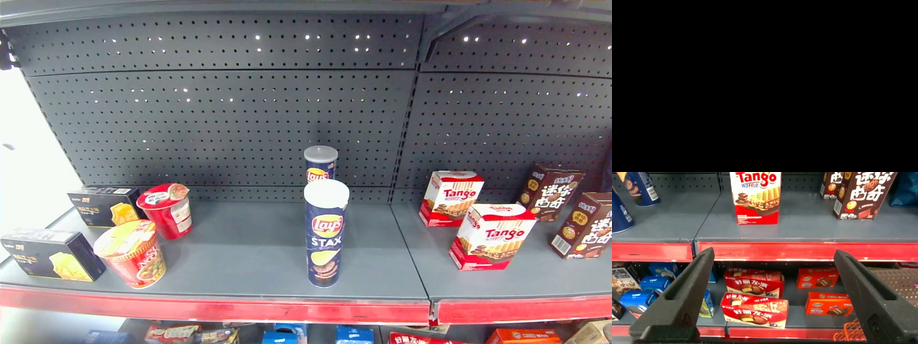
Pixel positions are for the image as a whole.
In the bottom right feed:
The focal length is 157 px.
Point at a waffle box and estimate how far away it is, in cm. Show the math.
Location: (755, 196)
Opposite edges: (733, 198), (780, 198)
Size in pixels = 780 − 733 = 47 px
True size ≈ 9.8 cm
Distance = focal length × true size / size in pixels = 157 × 9.8 / 47 = 32.7 cm
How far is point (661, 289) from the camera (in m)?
0.586
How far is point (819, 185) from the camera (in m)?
0.503
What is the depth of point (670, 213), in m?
0.417
